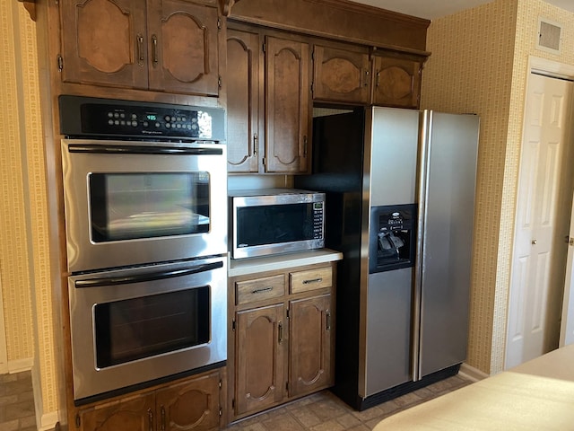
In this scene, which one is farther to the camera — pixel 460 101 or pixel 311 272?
pixel 460 101

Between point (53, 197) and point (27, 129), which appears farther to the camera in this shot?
point (27, 129)

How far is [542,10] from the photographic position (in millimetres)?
2725

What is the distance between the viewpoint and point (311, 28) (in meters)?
2.66

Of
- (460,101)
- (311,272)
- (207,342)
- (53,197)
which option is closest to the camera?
(53,197)

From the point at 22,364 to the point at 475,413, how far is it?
3326mm

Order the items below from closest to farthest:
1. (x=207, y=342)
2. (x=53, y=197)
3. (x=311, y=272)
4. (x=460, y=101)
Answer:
(x=53, y=197) → (x=207, y=342) → (x=311, y=272) → (x=460, y=101)

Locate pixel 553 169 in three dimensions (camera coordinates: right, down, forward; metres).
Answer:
(1.97, -0.34, 3.03)

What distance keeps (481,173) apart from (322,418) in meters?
1.94

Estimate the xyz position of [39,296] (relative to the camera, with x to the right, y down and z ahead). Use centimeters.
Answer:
(-141, 46, 233)

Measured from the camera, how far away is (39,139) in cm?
223

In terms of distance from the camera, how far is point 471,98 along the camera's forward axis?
115 inches

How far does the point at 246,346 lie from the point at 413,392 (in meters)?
1.27

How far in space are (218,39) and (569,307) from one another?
123 inches

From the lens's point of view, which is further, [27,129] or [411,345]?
[411,345]

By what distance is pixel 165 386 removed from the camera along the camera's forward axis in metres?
2.01

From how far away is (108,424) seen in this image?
6.17 feet

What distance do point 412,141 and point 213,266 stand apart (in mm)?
1403

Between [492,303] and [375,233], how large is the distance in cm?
108

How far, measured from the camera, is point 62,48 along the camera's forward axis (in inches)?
64.7

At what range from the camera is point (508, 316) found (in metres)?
2.89

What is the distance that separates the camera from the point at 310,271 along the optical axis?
2.52m

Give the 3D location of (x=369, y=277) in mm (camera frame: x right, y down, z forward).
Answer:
(493, 369, 2463)
